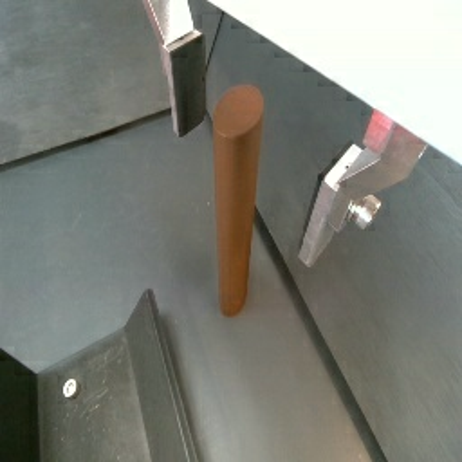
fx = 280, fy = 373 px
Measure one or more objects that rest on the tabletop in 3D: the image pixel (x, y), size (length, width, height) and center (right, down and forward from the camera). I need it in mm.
- brown cylindrical rod: [237, 118]; [31, 23, 151]; [3, 2, 199] mm

